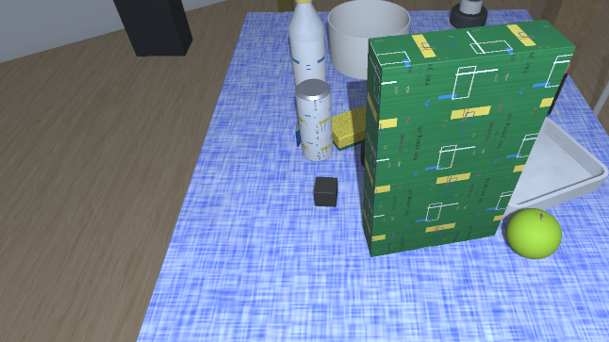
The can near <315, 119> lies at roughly 64.1 centimeters from the camera.
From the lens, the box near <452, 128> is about 41.6 centimeters away.
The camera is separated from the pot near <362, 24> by 95.4 centimeters.
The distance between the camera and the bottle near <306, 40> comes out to 75.7 centimeters.
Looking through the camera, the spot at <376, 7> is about 92.0 centimeters away.
